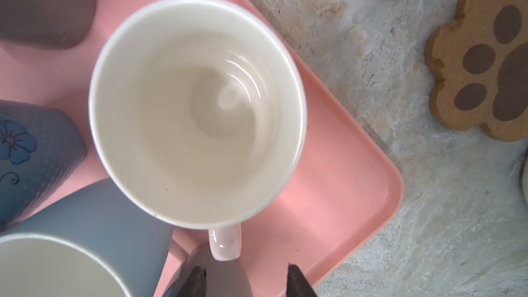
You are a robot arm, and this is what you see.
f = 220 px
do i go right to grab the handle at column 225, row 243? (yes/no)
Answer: No.
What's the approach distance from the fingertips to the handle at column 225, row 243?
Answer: 0.020 m.
